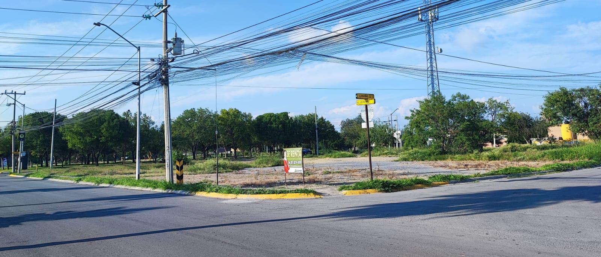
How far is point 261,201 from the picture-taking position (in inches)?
562

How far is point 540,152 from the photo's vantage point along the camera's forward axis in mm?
34375

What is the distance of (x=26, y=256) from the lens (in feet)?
22.5

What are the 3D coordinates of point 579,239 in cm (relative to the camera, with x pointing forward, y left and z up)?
(700, -485, -194)

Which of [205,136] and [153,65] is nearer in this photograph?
[153,65]

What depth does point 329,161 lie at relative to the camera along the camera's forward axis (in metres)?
53.1

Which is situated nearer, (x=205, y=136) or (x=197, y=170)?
(x=197, y=170)

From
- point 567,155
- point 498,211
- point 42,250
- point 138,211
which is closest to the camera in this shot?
point 42,250

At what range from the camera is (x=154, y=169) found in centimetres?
4409

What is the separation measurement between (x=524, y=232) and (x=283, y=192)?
9.16 m

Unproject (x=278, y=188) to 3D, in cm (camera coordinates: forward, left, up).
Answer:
(1764, 96, -263)

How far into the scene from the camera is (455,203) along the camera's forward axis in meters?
11.5

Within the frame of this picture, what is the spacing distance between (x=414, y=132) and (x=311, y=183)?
26.6 meters

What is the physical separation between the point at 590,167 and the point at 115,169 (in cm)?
4431

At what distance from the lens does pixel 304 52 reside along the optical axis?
16.4 meters

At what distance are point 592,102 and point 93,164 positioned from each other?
79834mm

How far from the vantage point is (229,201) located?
47.6ft

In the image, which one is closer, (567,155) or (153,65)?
(153,65)

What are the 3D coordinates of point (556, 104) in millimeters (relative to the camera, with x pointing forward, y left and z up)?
(46156, -29441, 2739)

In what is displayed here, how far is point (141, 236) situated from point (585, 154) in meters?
33.0

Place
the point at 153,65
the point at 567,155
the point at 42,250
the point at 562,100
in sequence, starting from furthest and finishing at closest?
the point at 562,100, the point at 567,155, the point at 153,65, the point at 42,250

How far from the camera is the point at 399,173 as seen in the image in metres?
25.0

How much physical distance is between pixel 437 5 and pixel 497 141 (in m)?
63.0
